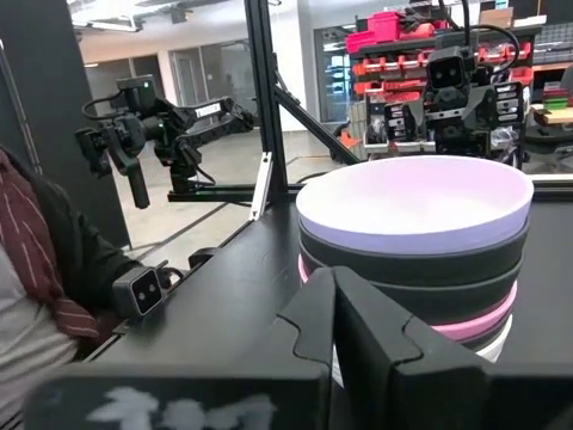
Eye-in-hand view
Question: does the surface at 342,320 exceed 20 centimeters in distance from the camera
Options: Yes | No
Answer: No

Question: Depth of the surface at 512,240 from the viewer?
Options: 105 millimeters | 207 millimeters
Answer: 207 millimeters

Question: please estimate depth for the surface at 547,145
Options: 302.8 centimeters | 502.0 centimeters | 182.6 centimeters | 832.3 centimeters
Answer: 302.8 centimeters

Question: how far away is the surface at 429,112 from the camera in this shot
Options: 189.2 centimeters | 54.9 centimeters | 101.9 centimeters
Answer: 54.9 centimeters

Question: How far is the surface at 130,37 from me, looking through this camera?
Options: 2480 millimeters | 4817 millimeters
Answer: 4817 millimeters

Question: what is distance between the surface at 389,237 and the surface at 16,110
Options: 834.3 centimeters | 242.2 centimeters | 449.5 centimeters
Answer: 242.2 centimeters

